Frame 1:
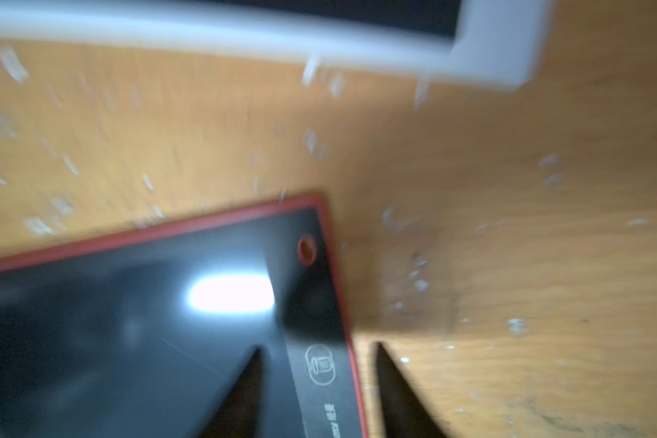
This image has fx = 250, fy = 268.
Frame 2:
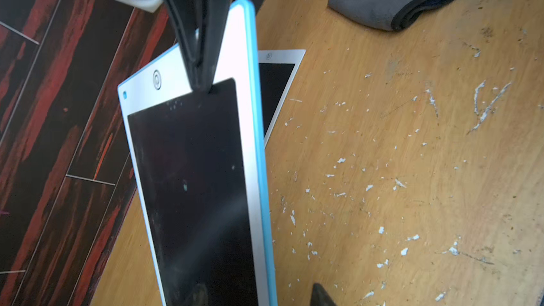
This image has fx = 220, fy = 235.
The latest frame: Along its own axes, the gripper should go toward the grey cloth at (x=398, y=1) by 7 inches to the right and 6 inches up.
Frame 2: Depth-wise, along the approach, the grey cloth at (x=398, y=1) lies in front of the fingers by 11 inches.
